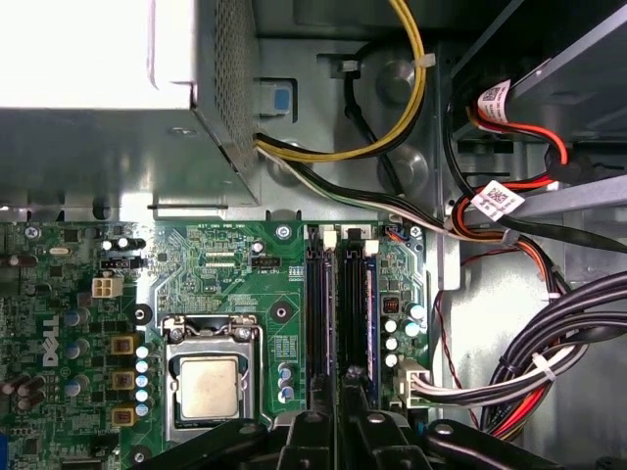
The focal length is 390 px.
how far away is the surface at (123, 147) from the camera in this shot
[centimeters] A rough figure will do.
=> 10 centimeters.
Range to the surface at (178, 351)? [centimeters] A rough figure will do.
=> 20 centimeters.
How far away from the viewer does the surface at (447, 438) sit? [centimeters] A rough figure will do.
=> 9 centimeters.
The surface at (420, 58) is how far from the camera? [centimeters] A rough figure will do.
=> 15 centimeters.
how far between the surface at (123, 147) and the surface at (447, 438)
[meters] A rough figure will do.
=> 0.11 meters.
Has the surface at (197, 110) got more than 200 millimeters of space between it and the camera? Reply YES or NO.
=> NO.
